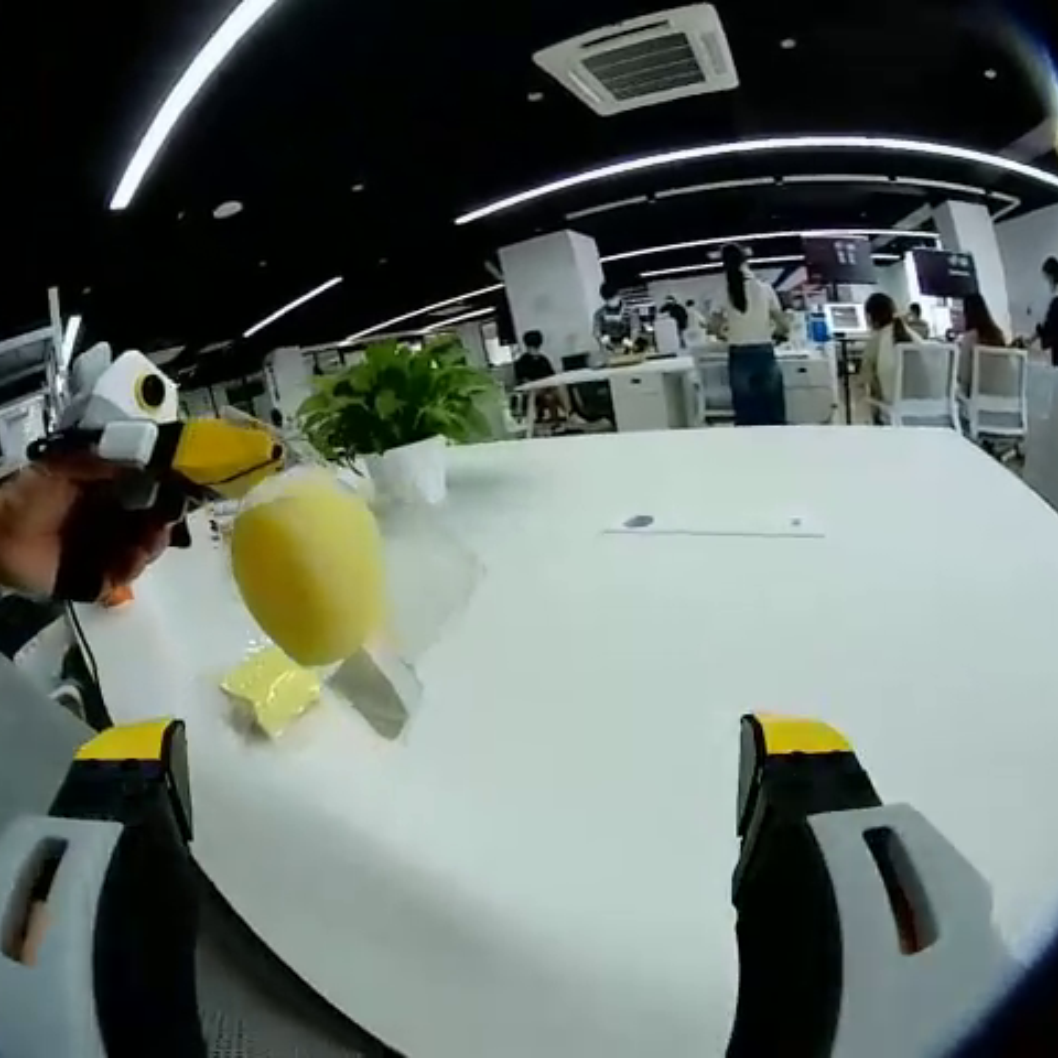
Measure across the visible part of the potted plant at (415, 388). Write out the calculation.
Physical size ≈ 28.3 cm
Edge pixels: (364, 458), (453, 338)
Apparent size = √((453 − 364)² + (458 − 338)²) = 149 px
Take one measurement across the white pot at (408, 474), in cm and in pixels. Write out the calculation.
Physical size ≈ 14.1 cm
Edge pixels: (369, 470), (444, 470)
Apparent size = 444 − 369 = 75 px
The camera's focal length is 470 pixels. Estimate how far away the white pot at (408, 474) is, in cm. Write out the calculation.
Depth = focal length × physical size / apparent size = 470 × 14.1 / 75 = 88.4 cm
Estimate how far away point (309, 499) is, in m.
0.180
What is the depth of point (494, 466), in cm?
107.6
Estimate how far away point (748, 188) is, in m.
3.499
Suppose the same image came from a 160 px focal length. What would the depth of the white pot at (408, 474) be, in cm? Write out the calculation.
Depth = focal length × physical size / apparent size = 160 × 14.1 / 75 = 30.1 cm
